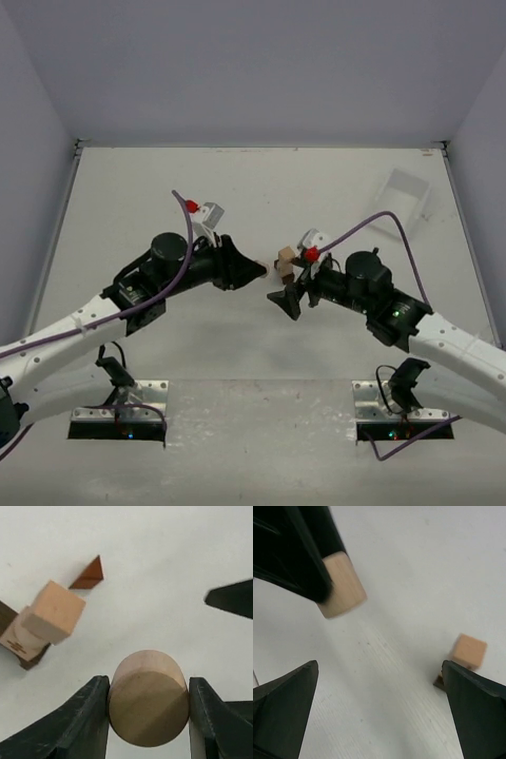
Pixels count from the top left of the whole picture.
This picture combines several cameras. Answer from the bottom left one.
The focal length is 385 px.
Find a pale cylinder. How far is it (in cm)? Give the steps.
Location: (148, 717)
Edge pixels: (148, 650), (148, 746)
Span in the image = 746 − 650 = 96 px
Real span ≈ 3.6 cm
Depth = focal length × real span / span in the image = 385 × 3.6 / 96 = 14.4 cm
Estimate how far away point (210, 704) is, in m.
0.11
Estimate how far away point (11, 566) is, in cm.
37.3
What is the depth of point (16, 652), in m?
0.32
